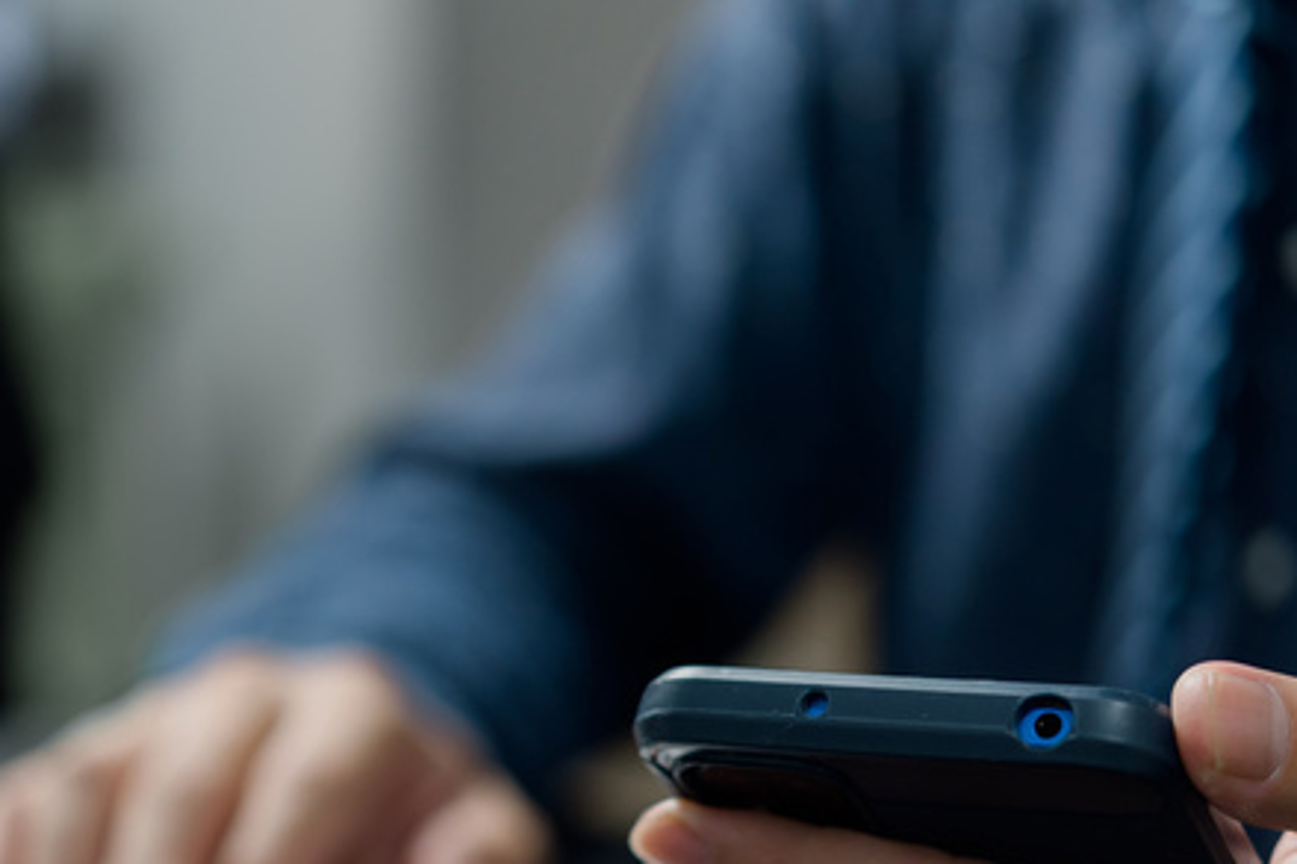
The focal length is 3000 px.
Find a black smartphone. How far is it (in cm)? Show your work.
Location: (959, 774)
Opposite edges: (641, 703), (1248, 838)
Size in the image = √((1248 - 641)² + (838 - 703)²) = 622 px
True size ≈ 8.6 cm
Distance = focal length × true size / size in the image = 3000 × 8.6 / 622 = 41.5 cm
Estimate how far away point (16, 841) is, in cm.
67.4
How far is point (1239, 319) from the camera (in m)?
0.70
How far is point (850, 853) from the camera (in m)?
0.44
